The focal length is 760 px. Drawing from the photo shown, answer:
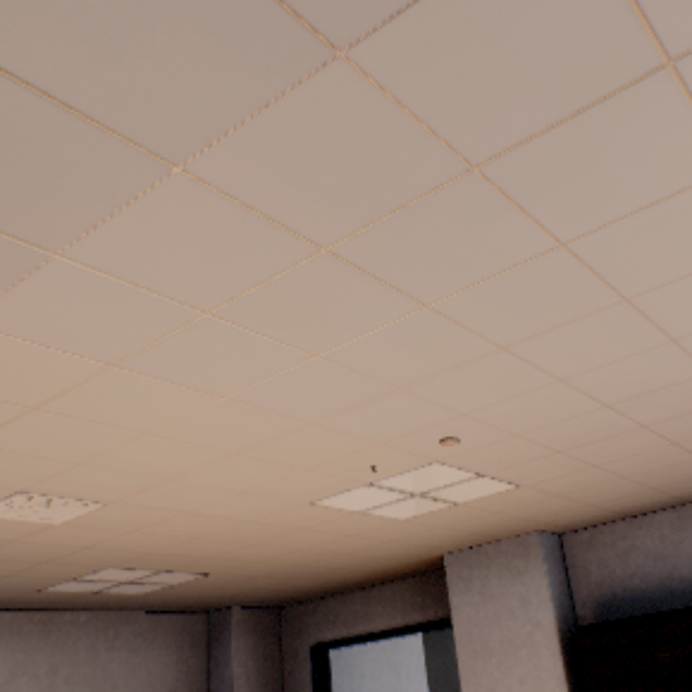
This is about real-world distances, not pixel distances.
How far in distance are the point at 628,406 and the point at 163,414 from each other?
2.16 m

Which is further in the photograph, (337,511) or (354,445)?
(337,511)

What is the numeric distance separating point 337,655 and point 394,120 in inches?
370

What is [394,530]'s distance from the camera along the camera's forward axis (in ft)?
18.7

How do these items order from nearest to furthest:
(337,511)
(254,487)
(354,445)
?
(354,445) < (254,487) < (337,511)

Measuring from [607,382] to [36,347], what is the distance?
2.28 m

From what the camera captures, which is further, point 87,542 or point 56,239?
point 87,542

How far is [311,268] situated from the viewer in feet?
7.41

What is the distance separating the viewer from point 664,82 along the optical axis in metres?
1.66

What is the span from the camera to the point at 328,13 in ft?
4.77

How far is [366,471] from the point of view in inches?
165

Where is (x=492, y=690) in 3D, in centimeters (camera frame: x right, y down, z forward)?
(123, 286, 615)

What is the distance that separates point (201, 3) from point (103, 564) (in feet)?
16.6

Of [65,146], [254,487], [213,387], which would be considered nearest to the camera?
[65,146]

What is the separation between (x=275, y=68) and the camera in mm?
1568

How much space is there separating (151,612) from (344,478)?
481 centimetres

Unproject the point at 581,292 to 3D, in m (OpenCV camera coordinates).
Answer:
(0.80, -0.18, 2.52)

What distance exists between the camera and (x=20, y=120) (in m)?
1.66

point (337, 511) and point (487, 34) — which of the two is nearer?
point (487, 34)

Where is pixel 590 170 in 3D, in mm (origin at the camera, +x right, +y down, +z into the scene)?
(635, -450, 1926)

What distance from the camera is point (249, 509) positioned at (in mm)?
4704

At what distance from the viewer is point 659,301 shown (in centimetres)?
262

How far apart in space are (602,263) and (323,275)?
88 cm
